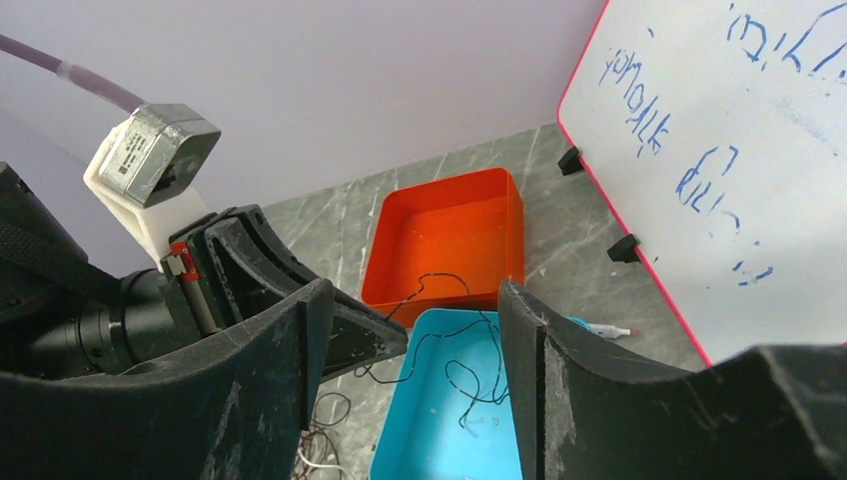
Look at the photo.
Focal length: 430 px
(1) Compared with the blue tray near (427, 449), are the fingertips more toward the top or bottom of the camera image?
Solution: The fingertips are nearer the top of the camera image than the blue tray near (427, 449).
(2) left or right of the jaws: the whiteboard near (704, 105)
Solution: Aligning the TCP with the whiteboard near (704, 105) requires a shift to the right.
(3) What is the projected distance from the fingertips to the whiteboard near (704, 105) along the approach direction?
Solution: Ignoring sideways offset, the whiteboard near (704, 105) is ahead of the fingertips along the gripper's pointing direction by 0.241 m.
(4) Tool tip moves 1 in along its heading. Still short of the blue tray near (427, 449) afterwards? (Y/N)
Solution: Y
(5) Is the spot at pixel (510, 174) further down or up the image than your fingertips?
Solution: In the image, the spot at pixel (510, 174) appears further up.
